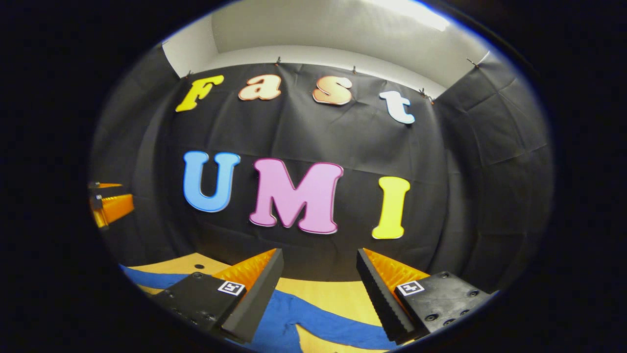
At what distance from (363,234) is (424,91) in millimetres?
1244

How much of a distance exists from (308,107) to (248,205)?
0.570m

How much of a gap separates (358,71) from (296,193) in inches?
40.45

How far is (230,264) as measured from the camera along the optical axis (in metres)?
0.592

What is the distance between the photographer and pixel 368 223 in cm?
57.9

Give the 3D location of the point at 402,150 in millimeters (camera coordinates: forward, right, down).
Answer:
(661, 420, -166)

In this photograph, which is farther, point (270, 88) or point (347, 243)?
point (270, 88)

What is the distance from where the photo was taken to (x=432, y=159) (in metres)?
0.655

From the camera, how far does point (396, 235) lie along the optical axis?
571mm

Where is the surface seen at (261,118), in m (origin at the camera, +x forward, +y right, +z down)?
(0.654, -0.253, -0.331)

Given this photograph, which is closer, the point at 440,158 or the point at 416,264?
the point at 416,264

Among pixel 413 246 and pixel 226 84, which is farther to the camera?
pixel 226 84

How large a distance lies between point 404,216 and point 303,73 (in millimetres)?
1052

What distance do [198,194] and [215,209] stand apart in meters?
0.124

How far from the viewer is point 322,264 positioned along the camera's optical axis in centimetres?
58.0

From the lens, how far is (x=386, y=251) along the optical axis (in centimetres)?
57.1

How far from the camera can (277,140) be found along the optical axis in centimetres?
63.0

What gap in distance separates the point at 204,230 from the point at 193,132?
1.851 ft

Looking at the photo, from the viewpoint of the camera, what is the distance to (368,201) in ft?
1.940

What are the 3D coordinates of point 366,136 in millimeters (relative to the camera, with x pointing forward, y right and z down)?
(659, 228, -226)

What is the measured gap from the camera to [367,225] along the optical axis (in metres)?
0.578
